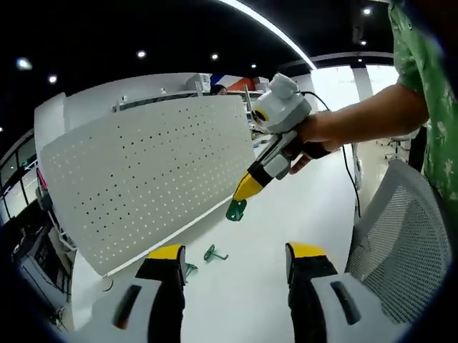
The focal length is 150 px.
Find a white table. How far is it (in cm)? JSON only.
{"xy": [286, 208], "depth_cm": 40.5}
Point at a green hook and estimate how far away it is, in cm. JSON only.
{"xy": [235, 209], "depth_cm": 23.2}
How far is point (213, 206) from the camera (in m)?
0.501
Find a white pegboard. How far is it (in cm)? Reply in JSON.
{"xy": [147, 178], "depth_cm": 33.9}
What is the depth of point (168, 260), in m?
0.079
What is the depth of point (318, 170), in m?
0.578
